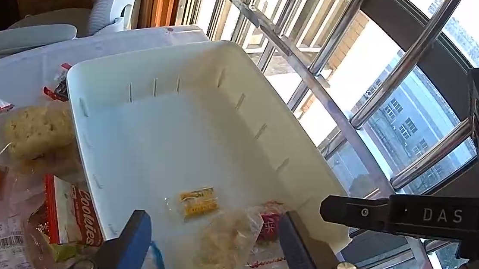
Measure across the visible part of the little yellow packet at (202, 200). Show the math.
True size ≈ 4.1 cm
Edge pixels: (183, 206), (216, 197)
Size in pixels = √((216 - 183)² + (206 - 197)²) = 34 px
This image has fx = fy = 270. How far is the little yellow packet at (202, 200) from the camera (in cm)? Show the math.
Depth = focal length × true size / size in pixels = 270 × 4.1 / 34 = 32.6 cm
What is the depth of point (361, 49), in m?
0.34
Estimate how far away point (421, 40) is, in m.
0.24
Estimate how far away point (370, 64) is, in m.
0.34
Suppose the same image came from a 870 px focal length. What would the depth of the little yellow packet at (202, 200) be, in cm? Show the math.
Depth = focal length × true size / size in pixels = 870 × 4.1 / 34 = 104.9 cm
